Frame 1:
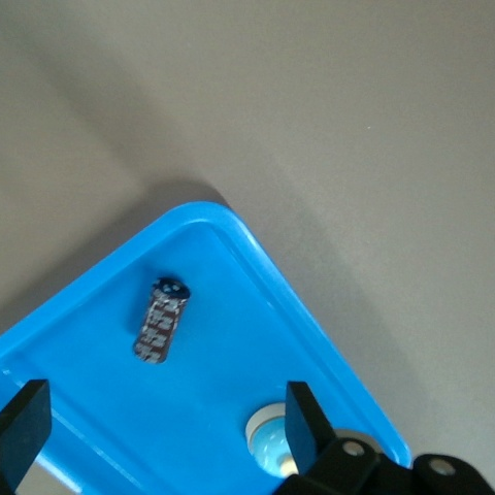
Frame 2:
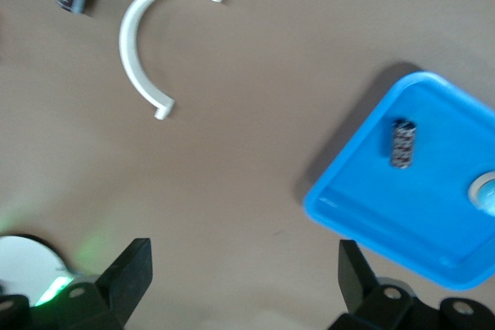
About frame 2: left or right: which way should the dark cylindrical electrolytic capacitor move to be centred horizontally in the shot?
Left.
